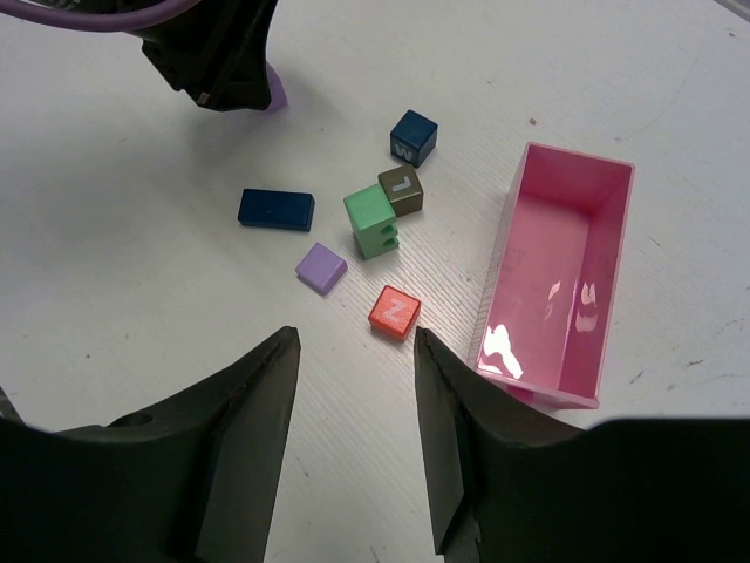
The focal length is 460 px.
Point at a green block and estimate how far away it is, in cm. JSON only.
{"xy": [370, 214], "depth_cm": 32.4}
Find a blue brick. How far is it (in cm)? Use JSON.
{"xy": [415, 134], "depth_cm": 37.4}
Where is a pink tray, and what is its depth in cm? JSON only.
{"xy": [540, 339], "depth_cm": 34.8}
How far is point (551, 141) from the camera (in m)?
0.40
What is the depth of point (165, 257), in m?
0.39
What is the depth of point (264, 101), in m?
0.39
